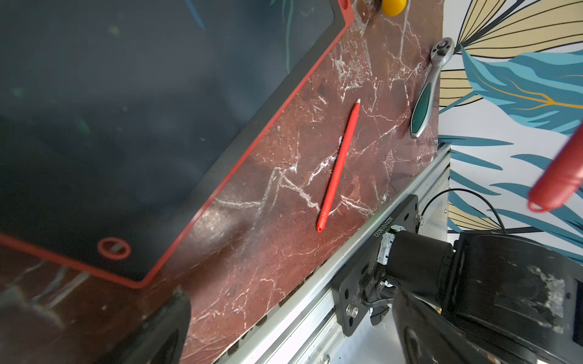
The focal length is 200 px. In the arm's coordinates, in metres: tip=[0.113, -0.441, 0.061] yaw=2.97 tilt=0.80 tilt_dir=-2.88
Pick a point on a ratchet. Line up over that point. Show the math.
Ratchet: pixel (429, 91)
Spot straight below the gripper: (241, 257)
Offset right in the picture ≈ 0.273 m
Offset up in the picture ≈ 0.131 m
Picture right, in the arm's axes = (cos(yaw), sin(yaw)) = (cos(2.97), sin(2.97)) = (-0.985, 0.171)
Picture up, in the arm's axes = (-sin(yaw), cos(yaw)) = (-0.171, -0.985)
Move = offset right × picture right + offset up × picture up = 0.273 × (-0.985, 0.171) + 0.131 × (-0.171, -0.985) = (-0.291, -0.082) m
Goal = tip + move = (0.113, -0.441) + (-0.291, -0.082) = (-0.178, -0.523) m
Distance to move = √((-0.291)² + (-0.082)²) = 0.302 m
Lined up to begin with (within 0.02 m)? 0.302 ≥ 0.02, so no
